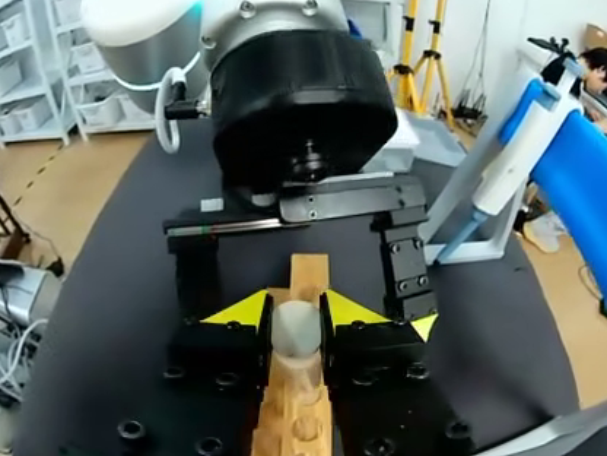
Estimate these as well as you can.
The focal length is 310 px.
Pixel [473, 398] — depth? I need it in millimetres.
266
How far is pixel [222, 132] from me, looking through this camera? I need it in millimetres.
89
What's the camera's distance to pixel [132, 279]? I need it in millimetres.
369
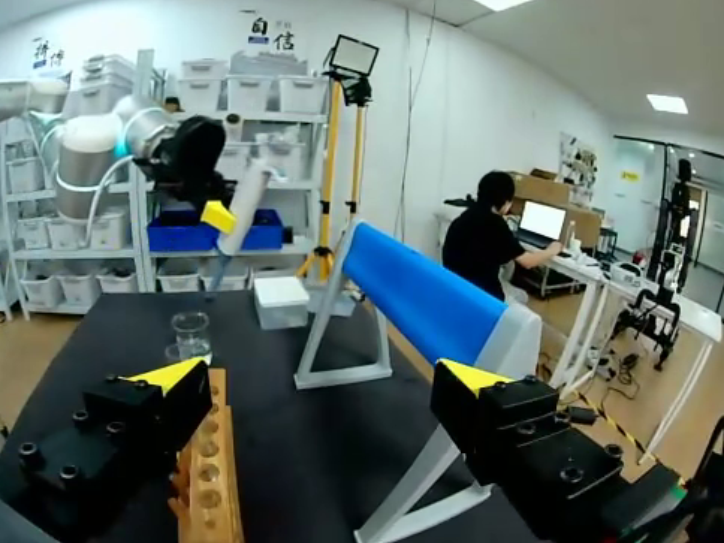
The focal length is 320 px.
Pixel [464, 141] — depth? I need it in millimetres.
2782
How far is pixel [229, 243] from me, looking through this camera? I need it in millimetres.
341
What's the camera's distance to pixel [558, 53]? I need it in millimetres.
2302
